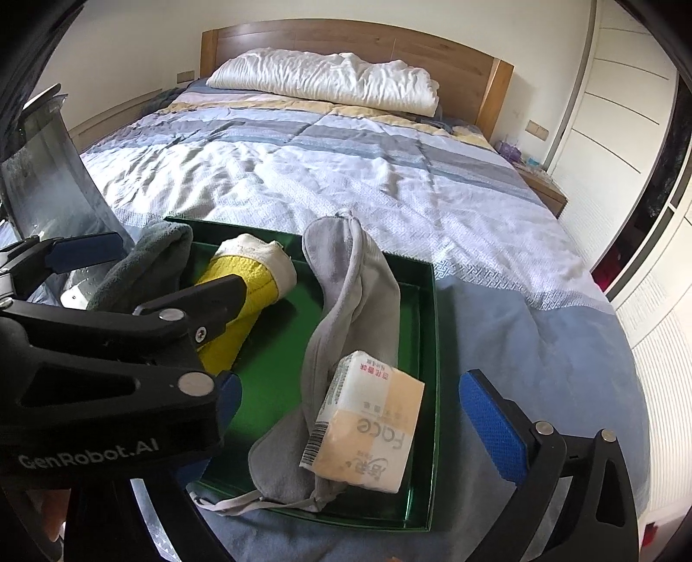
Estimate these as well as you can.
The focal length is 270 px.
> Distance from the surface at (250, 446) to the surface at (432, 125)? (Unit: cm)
About 113.7 cm.
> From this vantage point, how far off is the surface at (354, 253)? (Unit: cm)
Approximately 18.8 cm.
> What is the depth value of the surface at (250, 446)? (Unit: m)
It's about 0.150 m away.
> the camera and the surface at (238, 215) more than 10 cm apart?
Yes
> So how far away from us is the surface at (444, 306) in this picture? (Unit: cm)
Close to 24.1 cm.
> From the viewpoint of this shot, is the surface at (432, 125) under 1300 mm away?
Yes
